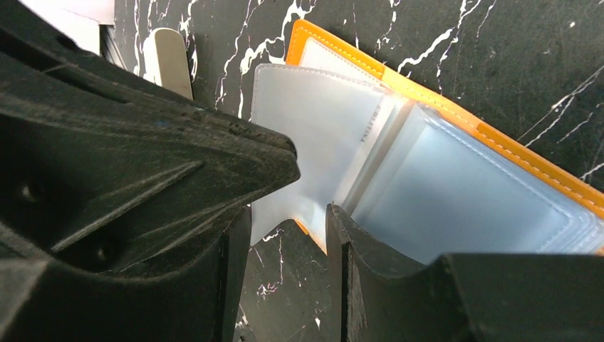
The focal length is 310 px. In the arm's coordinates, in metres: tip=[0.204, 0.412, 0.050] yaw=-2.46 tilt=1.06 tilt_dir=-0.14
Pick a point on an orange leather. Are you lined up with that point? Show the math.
Orange leather: at (525, 158)
Where the gripper would land if lowered vertically: (286, 210)
Offset right in the image: about 0.088 m
Offset up in the image: about 0.033 m
Image right, in the arm's axes = (cos(yaw), sin(yaw)) = (cos(-2.46), sin(-2.46)) = (-0.777, -0.630)
Image up, in the arm's axes = (-sin(yaw), cos(yaw)) = (0.630, -0.777)
Move = offset right * image right + offset up * image up = 0.088 * (-0.777, -0.630) + 0.033 * (0.630, -0.777) = (-0.048, -0.081) m
New position = tip + move = (0.204, 0.412) + (-0.048, -0.081) = (0.156, 0.331) m
Length of the move = sqrt((-0.048)^2 + (-0.081)^2) = 0.094 m
Lined up (within 0.02 m)? 0.094 >= 0.02, so no
